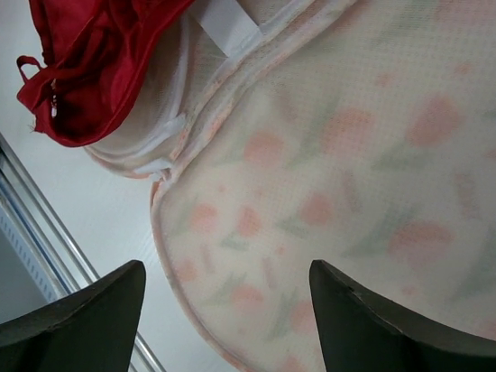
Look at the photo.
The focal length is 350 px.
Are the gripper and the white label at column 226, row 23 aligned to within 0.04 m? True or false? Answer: False
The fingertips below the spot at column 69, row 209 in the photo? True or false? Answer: True.
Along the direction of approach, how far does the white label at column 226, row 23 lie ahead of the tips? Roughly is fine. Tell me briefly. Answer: Still 0.11 m.
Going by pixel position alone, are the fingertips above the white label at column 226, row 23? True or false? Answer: False.
